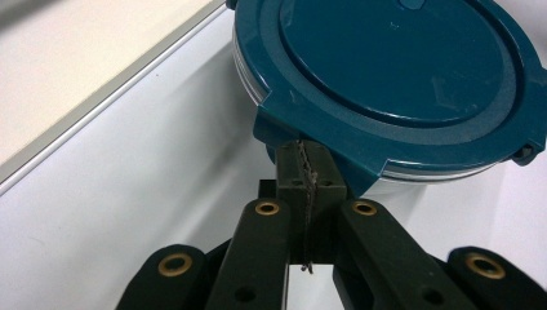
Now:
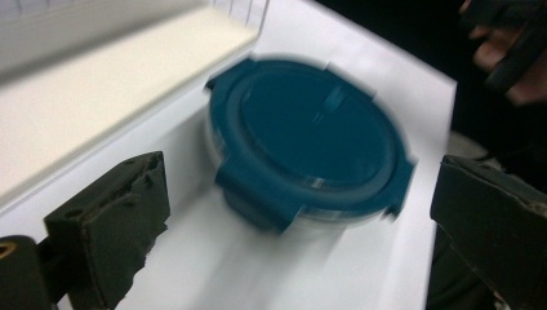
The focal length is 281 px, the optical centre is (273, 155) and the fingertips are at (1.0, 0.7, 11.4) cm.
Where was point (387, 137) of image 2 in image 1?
[500, 40]
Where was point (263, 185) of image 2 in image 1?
[324, 131]
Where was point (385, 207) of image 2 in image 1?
[516, 149]
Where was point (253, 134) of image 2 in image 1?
[301, 60]
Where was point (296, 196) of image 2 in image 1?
[375, 146]
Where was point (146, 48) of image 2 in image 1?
out of view
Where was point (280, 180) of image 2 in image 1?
[348, 123]
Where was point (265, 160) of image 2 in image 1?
[323, 96]
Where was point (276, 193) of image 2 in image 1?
[346, 142]
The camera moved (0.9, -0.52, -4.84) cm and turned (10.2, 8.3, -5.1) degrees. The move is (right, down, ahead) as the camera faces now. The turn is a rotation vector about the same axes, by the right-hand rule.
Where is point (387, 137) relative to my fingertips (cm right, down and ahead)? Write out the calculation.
In image 1: (500, 40)
Lens distortion: small
Without the rotation = (500, 40) rotated by (-10.2, -8.3, 5.1) degrees = (437, 119)
Parallax in x = 437 - 387 = 50 px
Pixels from centre = 437 - 273 = 164 px
Depth = (focal length · move right - pixels from centre · move ahead) / parallax = (281 · 0.9 - 164 · (-4.84)) / 50 = (252.9 - (-793.76)) / 50 = 1046.66 / 50 = 20.9 cm
Right of the camera = (x - centre x) · depth / focal length = (387 - 273) · 20.9 / 281 = 8.5 cm
Down from the camera = (y - centre y) · depth / focal length = (137 - 155) · 20.9 / 281 = -1.3 cm
Offset = (right, down, depth) - fingertips = (8.5, -1.3, 20.9) - (1.0, 0.7, 11.4) = (7.5, -2.0, 9.5) cm
Between the fingers? no
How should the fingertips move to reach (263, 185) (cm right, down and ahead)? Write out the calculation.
In image 1: (324, 131)
Lens distortion: small
Without the rotation = (324, 131) rotated by (-10.2, -8.3, 5.1) degrees = (282, 184)
Parallax in x = 282 - 263 = 19 px
Pixels from centre = 282 - 273 = 9 px
Depth = (focal length · move right - pixels from centre · move ahead) / parallax = (281 · 0.9 - 9 · (-4.84)) / 19 = (252.9 - (-43.56)) / 19 = 296.46 / 19 = 15.6 cm
Right of the camera = (x - centre x) · depth / focal length = (263 - 273) · 15.6 / 281 = -0.6 cm
Down from the camera = (y - centre y) · depth / focal length = (185 - 155) · 15.6 / 281 = 1.7 cm
Offset = (right, down, depth) - fingertips = (-0.6, 1.7, 15.6) - (1.0, 0.7, 11.4) = (-1.6, 1.0, 4.2) cm
Between the fingers? no
